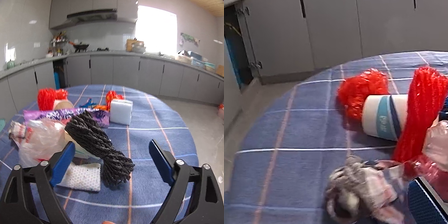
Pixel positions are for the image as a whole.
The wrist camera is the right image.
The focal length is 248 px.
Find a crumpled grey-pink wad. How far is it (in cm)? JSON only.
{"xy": [358, 200], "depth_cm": 18.3}
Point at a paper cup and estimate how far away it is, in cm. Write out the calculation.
Pixel: (382, 120)
Endpoints: (382, 139), (385, 94)
Size in pixels = √((385 − 382)² + (139 − 94)²) = 45 px
Physical size ≈ 5.5 cm
Distance = focal length × physical size ÷ size in pixels = 248 × 5.5 ÷ 45 = 30.3 cm
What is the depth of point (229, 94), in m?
1.465
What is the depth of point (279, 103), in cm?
42.1
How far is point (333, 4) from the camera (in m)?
1.674
